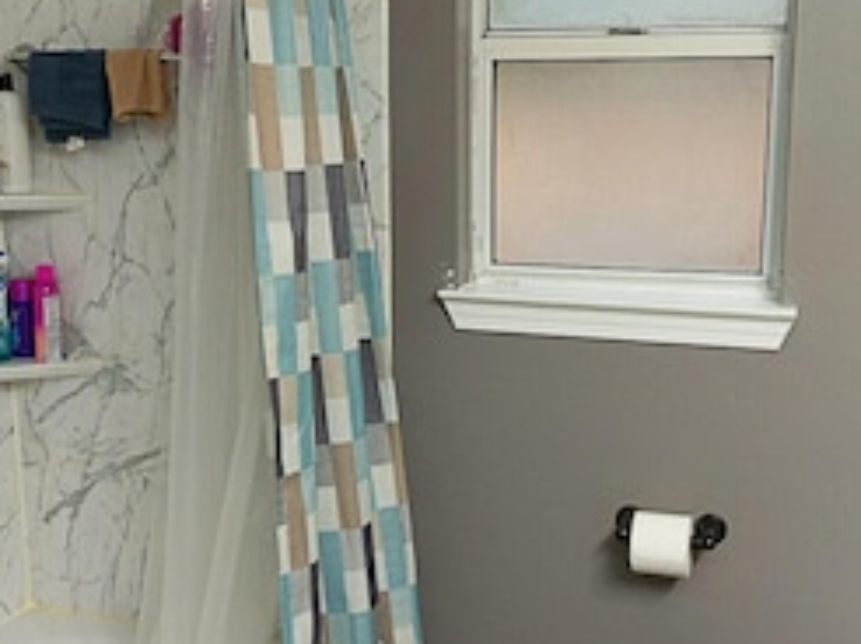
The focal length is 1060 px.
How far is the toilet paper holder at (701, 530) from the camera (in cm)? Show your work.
Edge pixels: (612, 524), (727, 535)
Physical size ≈ 19.7 cm
Size in pixels = √((727 - 612)² + (535 - 524)²) = 116 px
Distance = focal length · physical size / size in pixels = 1060 · 19.7 / 116 = 180.0 cm
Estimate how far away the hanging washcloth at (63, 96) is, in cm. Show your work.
Edge pixels: (67, 48), (67, 142)
Physical size ≈ 16.6 cm
Size in pixels = 142 - 48 = 94 px
Distance = focal length · physical size / size in pixels = 1060 · 16.6 / 94 = 187.2 cm
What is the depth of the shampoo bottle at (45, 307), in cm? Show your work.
Edge pixels: (46, 262), (48, 364)
Physical size ≈ 19.8 cm
Size in pixels = √((48 - 46)² + (364 - 262)²) = 102 px
Distance = focal length · physical size / size in pixels = 1060 · 19.8 / 102 = 205.8 cm
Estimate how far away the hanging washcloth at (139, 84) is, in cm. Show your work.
Edge pixels: (139, 47), (139, 118)
Physical size ≈ 12.2 cm
Size in pixels = 118 - 47 = 71 px
Distance = focal length · physical size / size in pixels = 1060 · 12.2 / 71 = 182.1 cm
